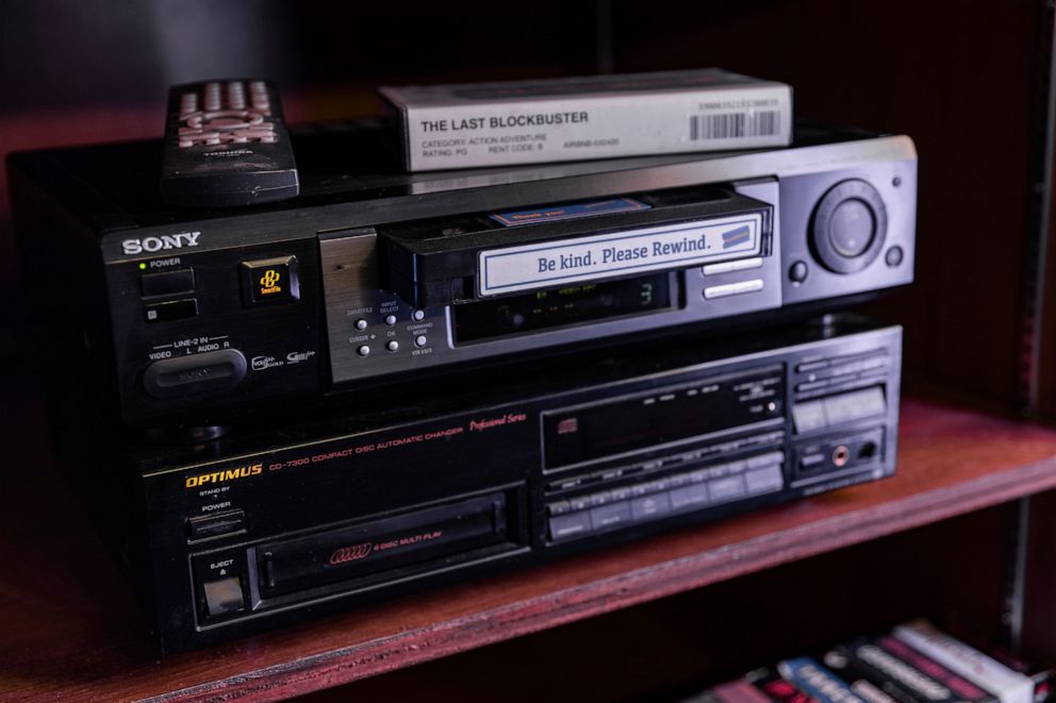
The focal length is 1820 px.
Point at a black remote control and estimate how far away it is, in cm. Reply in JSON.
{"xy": [227, 146], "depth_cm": 86.3}
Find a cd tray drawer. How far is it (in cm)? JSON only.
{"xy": [382, 544], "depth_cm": 87.5}
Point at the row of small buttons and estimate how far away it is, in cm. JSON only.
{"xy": [664, 497], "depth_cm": 93.5}
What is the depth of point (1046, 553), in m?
1.129
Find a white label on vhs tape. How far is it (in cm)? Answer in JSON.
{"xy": [617, 253], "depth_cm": 86.4}
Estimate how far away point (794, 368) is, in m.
0.962
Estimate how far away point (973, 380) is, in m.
1.143
